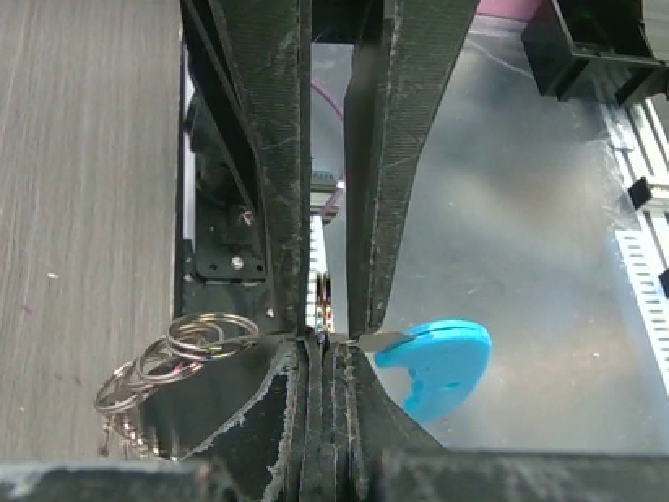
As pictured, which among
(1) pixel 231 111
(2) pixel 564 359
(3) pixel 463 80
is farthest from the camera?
(3) pixel 463 80

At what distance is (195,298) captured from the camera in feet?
1.769

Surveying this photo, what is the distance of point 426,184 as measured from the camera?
0.663 metres

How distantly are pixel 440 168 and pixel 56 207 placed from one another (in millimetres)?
379

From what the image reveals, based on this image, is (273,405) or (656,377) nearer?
(273,405)

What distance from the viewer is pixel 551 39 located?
756mm

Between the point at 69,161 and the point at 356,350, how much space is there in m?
0.516

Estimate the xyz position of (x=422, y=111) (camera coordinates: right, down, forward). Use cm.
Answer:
(1.7, -2.6, 12.1)

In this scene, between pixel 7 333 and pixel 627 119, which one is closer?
pixel 7 333

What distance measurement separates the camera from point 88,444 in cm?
46.2

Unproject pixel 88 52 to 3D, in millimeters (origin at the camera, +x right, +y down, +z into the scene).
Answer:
(-245, -197, 640)

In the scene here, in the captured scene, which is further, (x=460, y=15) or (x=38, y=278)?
(x=38, y=278)

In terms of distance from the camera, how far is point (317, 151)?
2.113 feet

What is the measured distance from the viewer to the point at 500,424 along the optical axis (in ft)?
1.808

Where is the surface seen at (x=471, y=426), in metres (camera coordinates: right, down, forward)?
(0.119, 0.152, 0.544)

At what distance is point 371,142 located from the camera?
12.5 cm

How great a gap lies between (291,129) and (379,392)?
0.051 meters

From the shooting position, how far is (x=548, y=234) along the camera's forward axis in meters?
0.674

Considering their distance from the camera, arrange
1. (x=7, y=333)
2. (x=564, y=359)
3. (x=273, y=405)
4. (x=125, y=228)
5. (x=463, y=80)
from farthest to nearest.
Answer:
(x=463, y=80) → (x=564, y=359) → (x=125, y=228) → (x=7, y=333) → (x=273, y=405)

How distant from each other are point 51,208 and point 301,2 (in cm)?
49.5

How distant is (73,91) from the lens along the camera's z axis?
2.006 ft

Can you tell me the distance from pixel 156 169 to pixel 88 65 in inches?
5.43

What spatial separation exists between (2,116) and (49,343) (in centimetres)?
22.7
